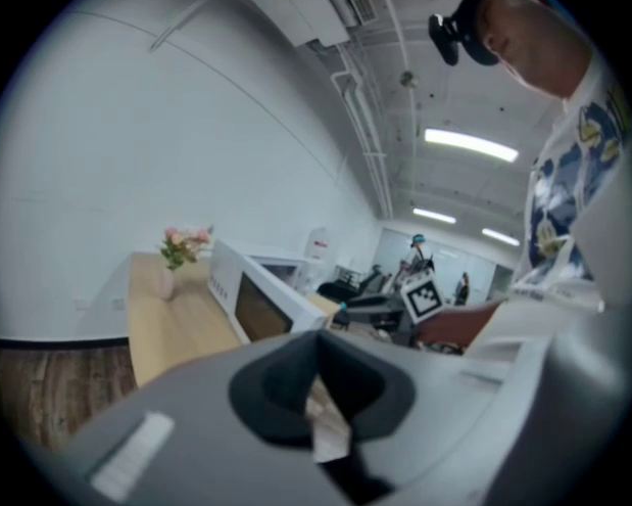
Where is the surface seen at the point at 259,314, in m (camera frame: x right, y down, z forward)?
(-0.137, 0.150, 0.347)

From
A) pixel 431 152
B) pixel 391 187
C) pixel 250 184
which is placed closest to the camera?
pixel 250 184

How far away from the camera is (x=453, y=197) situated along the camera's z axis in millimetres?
3350

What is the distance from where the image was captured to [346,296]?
1499 mm

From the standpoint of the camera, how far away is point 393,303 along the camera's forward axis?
0.895ft

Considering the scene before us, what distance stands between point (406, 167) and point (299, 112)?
338.6 centimetres

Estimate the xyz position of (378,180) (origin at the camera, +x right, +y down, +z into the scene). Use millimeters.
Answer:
(1302, -1520, 2930)

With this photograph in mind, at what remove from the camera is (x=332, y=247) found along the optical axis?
2.976 m

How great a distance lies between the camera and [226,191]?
1.089 meters

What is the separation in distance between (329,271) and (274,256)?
2619mm

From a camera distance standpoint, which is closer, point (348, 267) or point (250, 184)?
point (250, 184)

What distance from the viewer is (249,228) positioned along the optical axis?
139.3cm

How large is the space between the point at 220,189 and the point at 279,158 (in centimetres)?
69.5

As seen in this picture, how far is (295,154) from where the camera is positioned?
155.5cm

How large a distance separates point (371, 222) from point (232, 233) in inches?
168.31

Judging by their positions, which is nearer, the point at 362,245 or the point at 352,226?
the point at 352,226

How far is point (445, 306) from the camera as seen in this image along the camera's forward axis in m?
0.212

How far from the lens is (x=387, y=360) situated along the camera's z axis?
6.2cm

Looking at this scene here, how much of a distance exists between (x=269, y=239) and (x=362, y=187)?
9.118ft

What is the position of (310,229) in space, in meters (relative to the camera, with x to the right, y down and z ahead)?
(-0.075, -0.349, 2.257)

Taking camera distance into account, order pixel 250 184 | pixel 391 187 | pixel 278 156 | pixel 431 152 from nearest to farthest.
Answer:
pixel 250 184 < pixel 278 156 < pixel 431 152 < pixel 391 187

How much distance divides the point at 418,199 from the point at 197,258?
5.747 m

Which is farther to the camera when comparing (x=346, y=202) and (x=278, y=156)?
(x=346, y=202)
